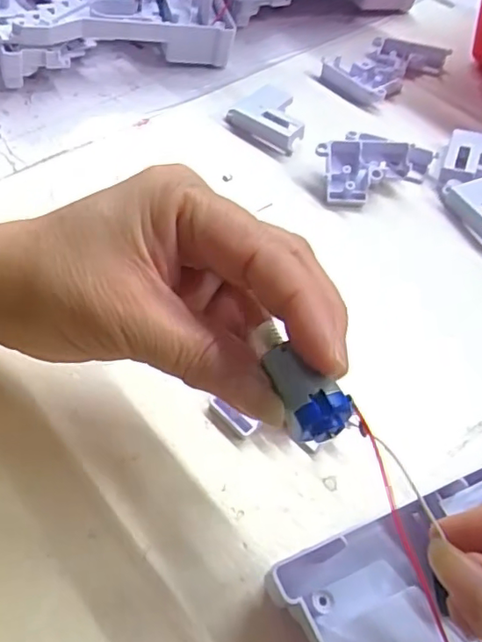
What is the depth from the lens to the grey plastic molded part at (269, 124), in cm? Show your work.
Opposite edges: (236, 103), (302, 139)
True size parallel to the image plane ≈ 4.7 cm
Size in the image = √((302 − 236)² + (139 − 103)²) = 75 px
Focal length ≈ 570 px
Depth = focal length × true size / size in the image = 570 × 4.7 / 75 = 35.7 cm
